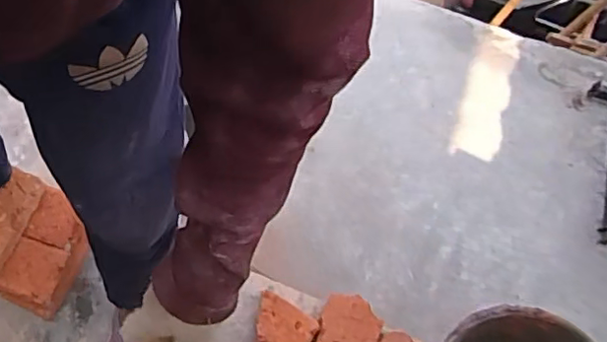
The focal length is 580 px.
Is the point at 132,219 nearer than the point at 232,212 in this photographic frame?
No

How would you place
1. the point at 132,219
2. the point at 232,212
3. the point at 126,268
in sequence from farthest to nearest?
the point at 126,268 > the point at 132,219 > the point at 232,212

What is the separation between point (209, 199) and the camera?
0.391 metres

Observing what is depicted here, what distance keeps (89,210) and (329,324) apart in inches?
24.03

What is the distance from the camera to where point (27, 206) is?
36.56 inches

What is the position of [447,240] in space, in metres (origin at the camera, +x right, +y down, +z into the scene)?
(0.571, 0.297, 2.749)

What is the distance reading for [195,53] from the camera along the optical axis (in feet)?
1.135

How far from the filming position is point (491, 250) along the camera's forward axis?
108.71 inches

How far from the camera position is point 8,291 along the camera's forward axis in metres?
0.913

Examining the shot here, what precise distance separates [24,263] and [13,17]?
73.5 centimetres

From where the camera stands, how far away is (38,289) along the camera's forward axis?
0.915 metres

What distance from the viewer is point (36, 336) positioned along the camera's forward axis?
0.982m

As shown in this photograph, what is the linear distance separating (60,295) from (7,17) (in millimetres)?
799

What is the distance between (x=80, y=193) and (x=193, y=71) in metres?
0.289

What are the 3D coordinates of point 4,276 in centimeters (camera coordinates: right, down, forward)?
(-52.0, 18.6, 91.9)

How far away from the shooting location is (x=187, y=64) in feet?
1.171

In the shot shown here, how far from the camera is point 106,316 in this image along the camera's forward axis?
101.2cm

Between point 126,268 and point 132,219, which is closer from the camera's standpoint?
point 132,219

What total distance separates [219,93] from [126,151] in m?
0.224

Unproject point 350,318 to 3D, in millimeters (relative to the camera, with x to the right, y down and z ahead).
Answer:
(69, 263, 1101)

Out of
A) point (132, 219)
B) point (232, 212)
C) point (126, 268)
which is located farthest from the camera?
point (126, 268)

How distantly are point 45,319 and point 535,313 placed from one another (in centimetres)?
82.4

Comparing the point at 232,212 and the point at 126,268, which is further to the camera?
the point at 126,268
